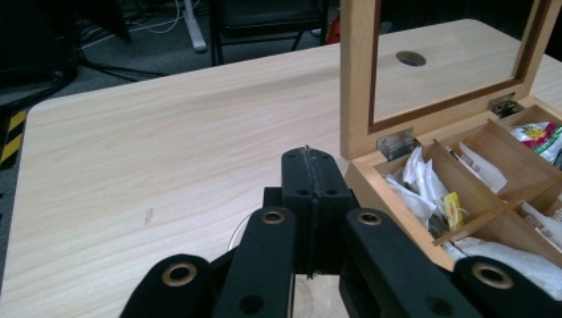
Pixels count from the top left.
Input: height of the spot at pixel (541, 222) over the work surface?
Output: 5.7 cm.
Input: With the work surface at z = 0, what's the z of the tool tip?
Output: 15.2 cm.
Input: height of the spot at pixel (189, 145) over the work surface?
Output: 0.0 cm.
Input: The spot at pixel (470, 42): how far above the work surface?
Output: 13.2 cm.
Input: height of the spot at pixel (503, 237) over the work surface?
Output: 5.3 cm.
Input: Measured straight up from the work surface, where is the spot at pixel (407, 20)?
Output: 15.8 cm.
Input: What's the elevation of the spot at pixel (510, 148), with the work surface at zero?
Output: 6.6 cm.
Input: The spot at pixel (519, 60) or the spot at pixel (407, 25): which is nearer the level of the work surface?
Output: The spot at pixel (519, 60).
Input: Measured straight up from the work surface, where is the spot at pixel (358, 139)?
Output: 8.7 cm.
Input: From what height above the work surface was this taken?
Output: 24.2 cm.
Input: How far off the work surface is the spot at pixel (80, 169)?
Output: 0.0 cm.
